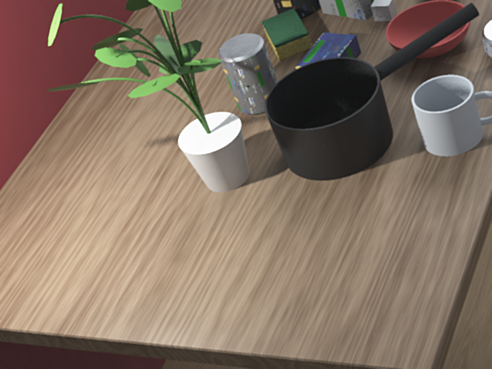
- Where along the depth axis is the can at <248, 71>, counting from the camera?
- Roughly 179 centimeters.
- What is the direct line distance between the pot at <337, 100> and the point at <137, 253>?
- Roughly 38 centimeters.
- For this image, determine the depth of the sponge at <287, 34>.
- Roughly 194 centimeters.
- Depth to the pot at <337, 100>, please.
- Roughly 177 centimeters.
- How far away does the block at <383, 10> sit from the point where this was shot?
- Roughly 192 centimeters.
- Of the point at <301, 151> and the point at <417, 355>, which is a longer way from the camera?
- The point at <301, 151>.
